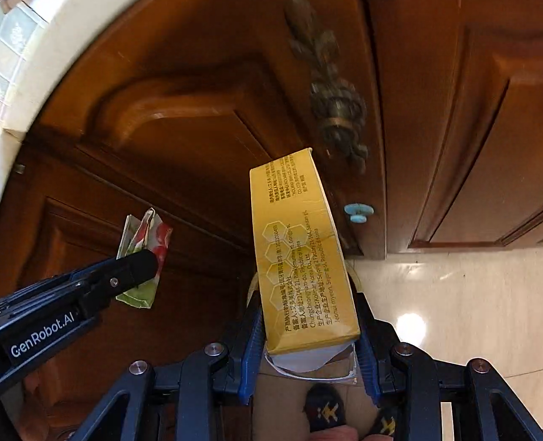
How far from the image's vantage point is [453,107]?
15.1cm

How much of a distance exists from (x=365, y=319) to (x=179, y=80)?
0.174 metres

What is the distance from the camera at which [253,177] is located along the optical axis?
162 millimetres

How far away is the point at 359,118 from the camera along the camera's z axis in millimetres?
173

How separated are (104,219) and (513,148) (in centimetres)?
50.7

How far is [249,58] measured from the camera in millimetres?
132

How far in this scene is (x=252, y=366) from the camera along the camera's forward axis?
0.080 metres

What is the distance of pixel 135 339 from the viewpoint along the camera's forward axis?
1.229 ft

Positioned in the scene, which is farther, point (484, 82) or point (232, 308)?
point (232, 308)

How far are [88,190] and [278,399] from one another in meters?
0.757

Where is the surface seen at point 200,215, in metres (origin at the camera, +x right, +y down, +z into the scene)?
(-0.136, -0.010, 0.495)

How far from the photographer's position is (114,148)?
24.8cm

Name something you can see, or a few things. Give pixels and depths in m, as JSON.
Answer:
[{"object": "tiled floor", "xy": [487, 307], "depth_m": 0.498}, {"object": "yellow carton", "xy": [303, 252], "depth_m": 0.119}]

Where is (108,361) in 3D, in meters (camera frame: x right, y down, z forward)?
(-0.262, 0.209, 0.309)

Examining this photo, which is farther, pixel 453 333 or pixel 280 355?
pixel 453 333

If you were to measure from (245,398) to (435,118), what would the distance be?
0.219 m

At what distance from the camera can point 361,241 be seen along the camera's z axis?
0.495m

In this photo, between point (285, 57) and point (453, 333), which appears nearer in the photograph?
point (285, 57)
